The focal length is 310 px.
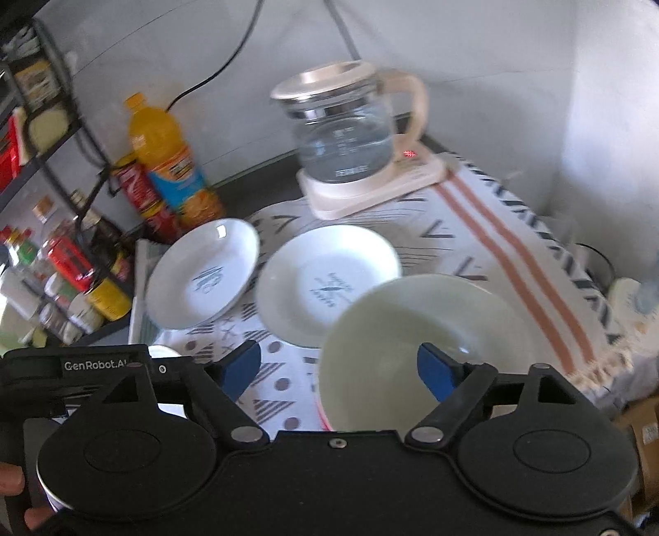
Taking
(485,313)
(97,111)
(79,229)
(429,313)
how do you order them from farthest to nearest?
1. (97,111)
2. (79,229)
3. (429,313)
4. (485,313)

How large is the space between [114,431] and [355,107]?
39.5cm

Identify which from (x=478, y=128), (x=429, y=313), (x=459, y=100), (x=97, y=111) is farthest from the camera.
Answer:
(x=478, y=128)

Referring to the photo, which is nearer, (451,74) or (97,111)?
(97,111)

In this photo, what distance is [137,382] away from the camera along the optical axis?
70 millimetres

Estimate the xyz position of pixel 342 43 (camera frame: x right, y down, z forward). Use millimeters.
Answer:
(9, -388, 420)

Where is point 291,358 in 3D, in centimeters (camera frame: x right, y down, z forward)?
(-5.1, 9.7, 33.2)

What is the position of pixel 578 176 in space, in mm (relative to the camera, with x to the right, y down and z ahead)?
(777, -307, 730)

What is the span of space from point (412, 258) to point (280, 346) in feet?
0.632

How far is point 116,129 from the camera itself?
1.281 ft

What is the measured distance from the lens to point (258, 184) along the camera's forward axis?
543 mm

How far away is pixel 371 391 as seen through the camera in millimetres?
242

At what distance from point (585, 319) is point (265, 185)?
0.549 metres

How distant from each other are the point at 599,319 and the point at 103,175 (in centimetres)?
74.4

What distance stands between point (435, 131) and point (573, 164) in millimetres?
560

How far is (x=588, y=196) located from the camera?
2.366 ft

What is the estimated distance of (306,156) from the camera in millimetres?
414

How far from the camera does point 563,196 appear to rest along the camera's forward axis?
0.843 metres

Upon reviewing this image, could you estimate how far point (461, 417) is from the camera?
0.201ft

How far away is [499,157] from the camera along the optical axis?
710 millimetres

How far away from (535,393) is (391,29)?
58.2 cm

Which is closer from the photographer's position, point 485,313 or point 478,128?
point 485,313

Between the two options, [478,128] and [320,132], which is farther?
[478,128]
